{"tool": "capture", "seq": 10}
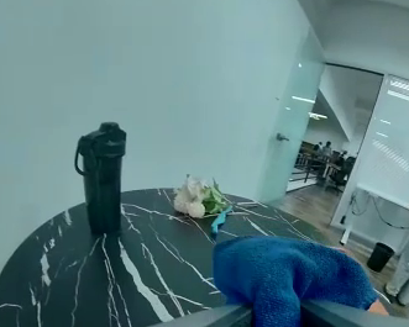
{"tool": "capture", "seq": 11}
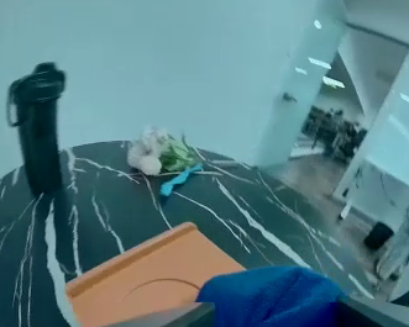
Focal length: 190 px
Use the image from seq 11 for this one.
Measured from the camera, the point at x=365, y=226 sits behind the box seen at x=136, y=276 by 1.374 m.
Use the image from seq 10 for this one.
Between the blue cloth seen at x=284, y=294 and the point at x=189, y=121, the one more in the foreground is the blue cloth seen at x=284, y=294.
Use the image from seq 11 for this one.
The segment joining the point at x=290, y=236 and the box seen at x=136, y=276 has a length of 0.283 m.
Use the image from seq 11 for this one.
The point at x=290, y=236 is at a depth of 0.313 m.
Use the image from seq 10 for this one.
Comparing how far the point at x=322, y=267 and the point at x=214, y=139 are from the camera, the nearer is the point at x=322, y=267.
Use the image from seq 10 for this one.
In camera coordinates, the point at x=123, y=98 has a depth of 0.999 m.
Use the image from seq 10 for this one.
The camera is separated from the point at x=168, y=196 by 0.624 m.
